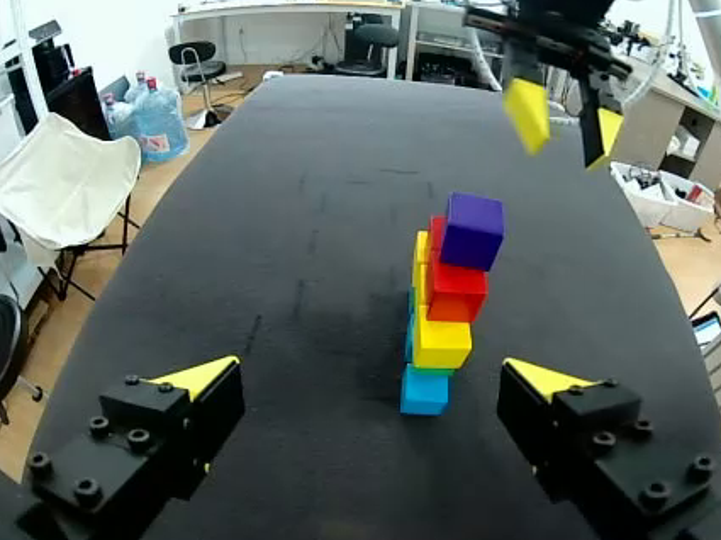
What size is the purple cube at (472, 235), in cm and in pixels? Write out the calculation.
True size ≈ 4.1 cm
Edges: (467, 268), (479, 197)
Apparent size = √((479 - 467)² + (268 - 197)²) = 72 px
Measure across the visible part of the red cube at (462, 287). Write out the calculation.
True size ≈ 3.4 cm
Edges: (426, 285), (485, 289)
Apparent size = √((485 - 426)² + (289 - 285)²) = 59 px
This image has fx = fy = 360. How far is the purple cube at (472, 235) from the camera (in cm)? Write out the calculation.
Distance = focal length × true size / apparent size = 360 × 4.1 / 72 = 20.5 cm
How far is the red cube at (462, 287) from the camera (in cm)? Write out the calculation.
Distance = focal length × true size / apparent size = 360 × 3.4 / 59 = 20.7 cm
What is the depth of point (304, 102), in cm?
63.5
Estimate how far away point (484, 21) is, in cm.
20.5
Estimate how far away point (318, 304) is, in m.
0.319
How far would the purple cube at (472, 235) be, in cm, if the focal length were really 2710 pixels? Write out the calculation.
Distance = focal length × true size / apparent size = 2710 × 4.1 / 72 = 154.3 cm
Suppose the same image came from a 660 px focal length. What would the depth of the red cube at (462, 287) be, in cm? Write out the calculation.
Distance = focal length × true size / apparent size = 660 × 3.4 / 59 = 38.0 cm
